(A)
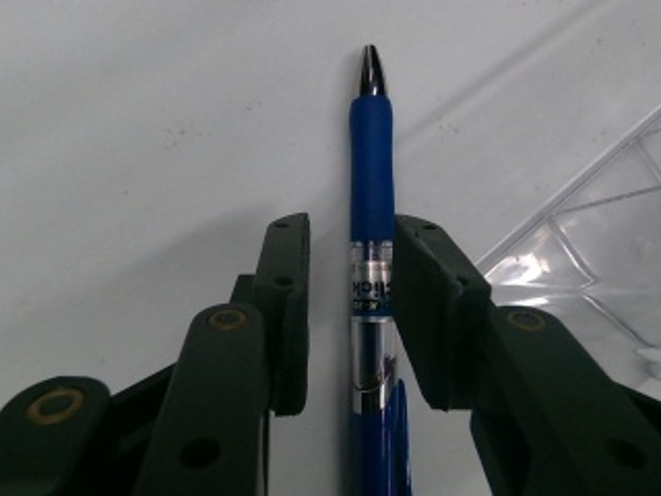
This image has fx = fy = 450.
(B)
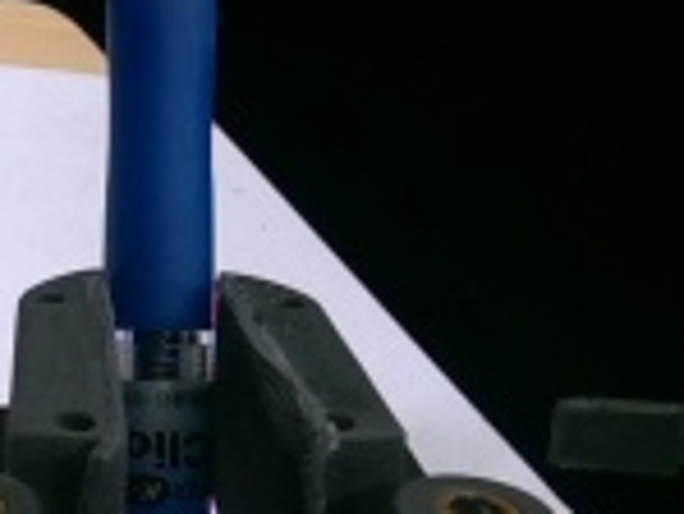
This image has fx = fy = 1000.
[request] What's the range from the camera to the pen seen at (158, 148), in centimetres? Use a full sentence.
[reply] Judging by eye, the pen seen at (158, 148) is 10.0 centimeters from the camera.
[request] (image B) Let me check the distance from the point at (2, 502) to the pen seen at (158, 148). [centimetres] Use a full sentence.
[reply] The distance separating the point at (2, 502) and the pen seen at (158, 148) is roughly 4.3 centimeters.
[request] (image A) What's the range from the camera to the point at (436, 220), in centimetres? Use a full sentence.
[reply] Looking through the camera, the point at (436, 220) is about 13.1 centimeters away.
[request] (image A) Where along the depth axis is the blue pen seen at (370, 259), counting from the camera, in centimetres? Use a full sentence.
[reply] The depth at the blue pen seen at (370, 259) is 11.6 centimeters.
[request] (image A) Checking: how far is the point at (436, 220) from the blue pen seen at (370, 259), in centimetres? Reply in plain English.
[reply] Straight-line distance, the point at (436, 220) to the blue pen seen at (370, 259): 2.8 centimeters.
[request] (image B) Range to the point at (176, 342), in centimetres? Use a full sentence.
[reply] The range from the camera to the point at (176, 342) is 9.8 centimeters.
